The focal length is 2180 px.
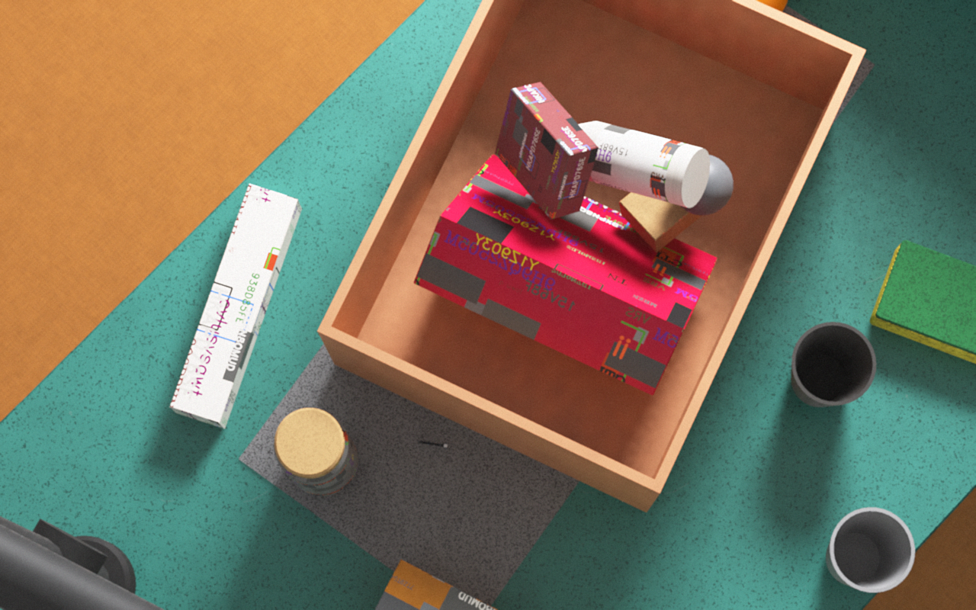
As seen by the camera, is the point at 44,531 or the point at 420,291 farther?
the point at 420,291

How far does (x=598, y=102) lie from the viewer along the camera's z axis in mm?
1936

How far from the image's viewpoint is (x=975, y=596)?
8.633ft

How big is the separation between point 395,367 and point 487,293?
0.324 feet

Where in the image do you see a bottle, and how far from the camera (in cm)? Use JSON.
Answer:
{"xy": [648, 165], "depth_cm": 173.3}

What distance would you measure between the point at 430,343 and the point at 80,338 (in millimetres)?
923

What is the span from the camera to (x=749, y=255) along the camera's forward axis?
6.265 feet

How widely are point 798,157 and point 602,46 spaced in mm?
200

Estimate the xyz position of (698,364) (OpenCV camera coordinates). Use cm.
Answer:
(18.3, 5.1, 189.3)

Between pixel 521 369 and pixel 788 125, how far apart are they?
32.3 cm

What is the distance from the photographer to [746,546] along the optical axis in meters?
1.868

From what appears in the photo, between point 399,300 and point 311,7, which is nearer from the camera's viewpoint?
point 399,300

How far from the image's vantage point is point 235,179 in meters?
2.736

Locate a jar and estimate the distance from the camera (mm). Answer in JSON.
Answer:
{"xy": [316, 451], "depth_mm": 1742}

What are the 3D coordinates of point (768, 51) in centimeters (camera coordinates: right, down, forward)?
(23.9, -21.6, 185.5)

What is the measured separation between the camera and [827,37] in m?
1.772

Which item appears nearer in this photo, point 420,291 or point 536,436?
point 536,436

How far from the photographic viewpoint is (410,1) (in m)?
2.776

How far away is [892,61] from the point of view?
1.945 metres
